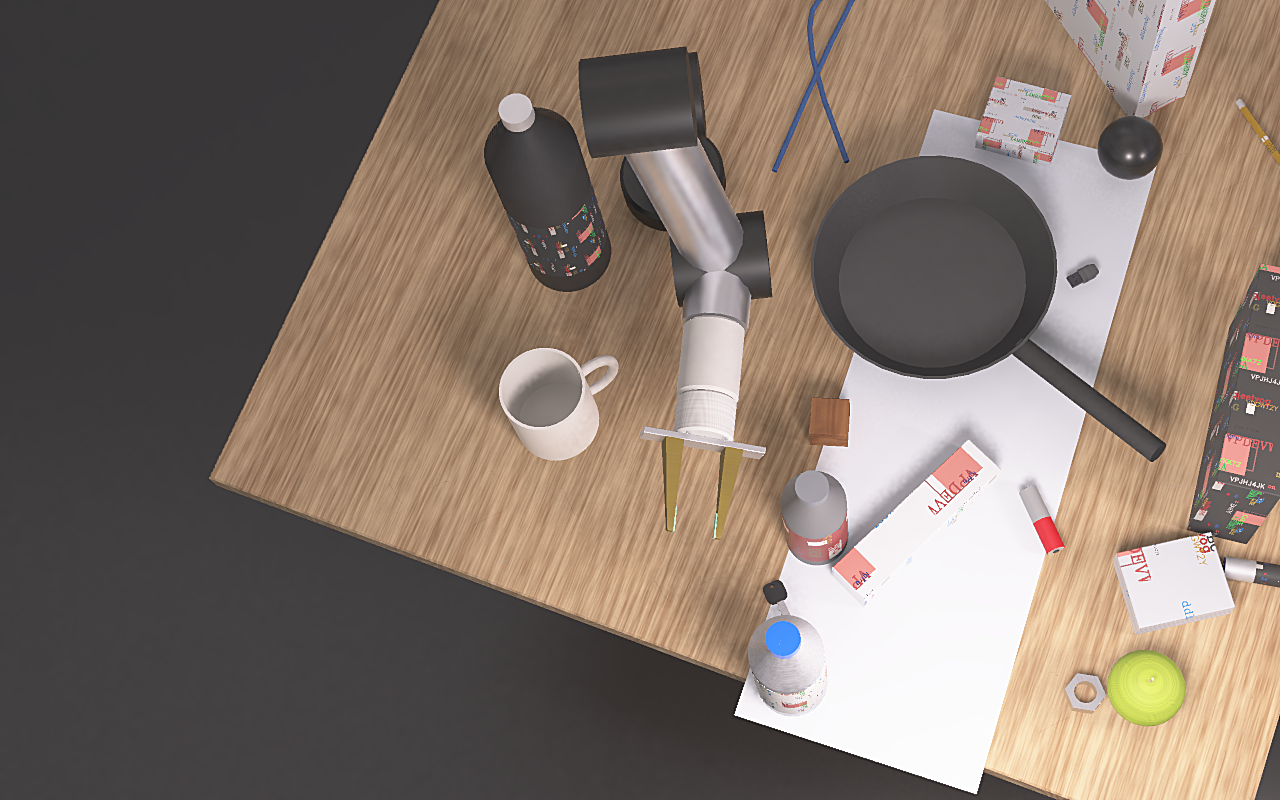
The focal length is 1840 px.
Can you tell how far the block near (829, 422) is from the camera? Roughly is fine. 1.8 m
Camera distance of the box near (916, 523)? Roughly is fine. 1.7 m
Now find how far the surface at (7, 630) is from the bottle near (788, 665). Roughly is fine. 1.6 m
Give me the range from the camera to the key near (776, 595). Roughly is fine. 1.8 m
